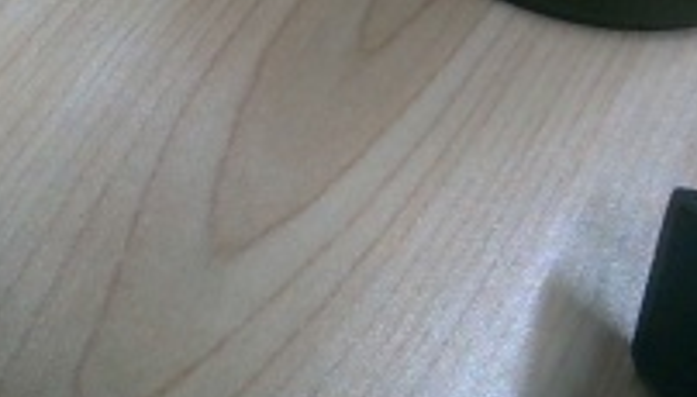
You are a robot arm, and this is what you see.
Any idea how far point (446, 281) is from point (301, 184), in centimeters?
2.3 centimeters.
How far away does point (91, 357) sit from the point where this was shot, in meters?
0.091 meters.
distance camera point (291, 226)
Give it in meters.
0.103 meters.
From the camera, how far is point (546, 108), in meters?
0.118 meters.
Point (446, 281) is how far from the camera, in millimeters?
104 millimeters.
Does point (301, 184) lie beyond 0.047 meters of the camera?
Yes.
